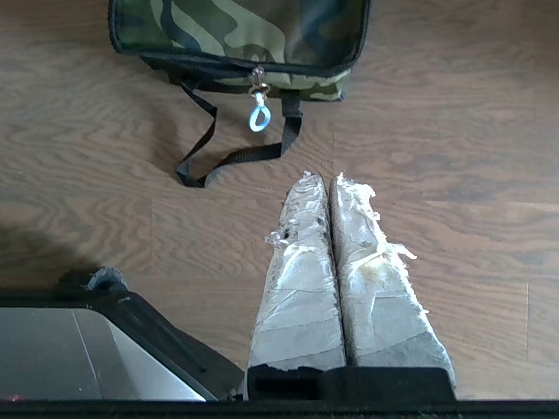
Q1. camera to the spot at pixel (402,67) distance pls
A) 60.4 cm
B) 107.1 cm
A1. A

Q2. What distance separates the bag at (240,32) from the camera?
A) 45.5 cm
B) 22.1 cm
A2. A

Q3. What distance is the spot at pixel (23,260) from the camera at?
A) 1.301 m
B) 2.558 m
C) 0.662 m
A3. C

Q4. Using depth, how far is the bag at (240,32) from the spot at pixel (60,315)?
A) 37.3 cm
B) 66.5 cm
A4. A

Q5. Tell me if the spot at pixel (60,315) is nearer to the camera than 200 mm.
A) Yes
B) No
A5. B

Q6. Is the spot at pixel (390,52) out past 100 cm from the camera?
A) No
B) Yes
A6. A

